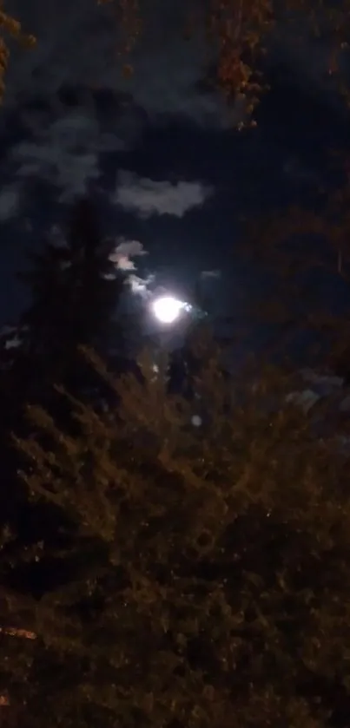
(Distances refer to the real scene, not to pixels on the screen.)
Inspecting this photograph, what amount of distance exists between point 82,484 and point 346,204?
594cm

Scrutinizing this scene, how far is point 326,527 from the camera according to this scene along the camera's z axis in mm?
5465

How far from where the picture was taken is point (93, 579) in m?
5.62

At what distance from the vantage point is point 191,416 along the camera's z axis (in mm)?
5945

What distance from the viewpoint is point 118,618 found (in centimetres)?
546

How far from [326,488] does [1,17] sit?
10.7 feet

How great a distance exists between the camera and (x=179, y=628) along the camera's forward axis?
5.37 meters

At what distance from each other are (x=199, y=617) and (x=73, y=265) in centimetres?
1678

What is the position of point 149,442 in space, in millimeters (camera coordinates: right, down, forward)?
(-149, 463, 5840)

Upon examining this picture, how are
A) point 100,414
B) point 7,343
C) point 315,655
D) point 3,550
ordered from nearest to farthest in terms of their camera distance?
point 315,655, point 100,414, point 3,550, point 7,343

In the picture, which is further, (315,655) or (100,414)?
(100,414)

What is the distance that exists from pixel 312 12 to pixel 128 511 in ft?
9.43

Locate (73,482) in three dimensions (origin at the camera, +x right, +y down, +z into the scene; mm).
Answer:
(-602, 705, 5836)

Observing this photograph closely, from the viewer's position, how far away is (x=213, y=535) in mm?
5523

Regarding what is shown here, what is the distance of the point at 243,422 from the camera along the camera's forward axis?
5781 mm

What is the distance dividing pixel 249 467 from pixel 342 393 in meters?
4.11

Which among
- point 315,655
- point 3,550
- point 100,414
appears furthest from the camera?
point 3,550

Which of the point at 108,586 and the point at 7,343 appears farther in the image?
the point at 7,343

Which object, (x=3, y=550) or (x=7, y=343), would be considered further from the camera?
(x=7, y=343)

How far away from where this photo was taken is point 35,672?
18.7 feet

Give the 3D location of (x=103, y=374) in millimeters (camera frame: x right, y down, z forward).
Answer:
(-446, 65, 6168)

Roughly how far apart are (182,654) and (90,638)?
20.7 inches

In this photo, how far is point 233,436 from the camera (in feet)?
18.9
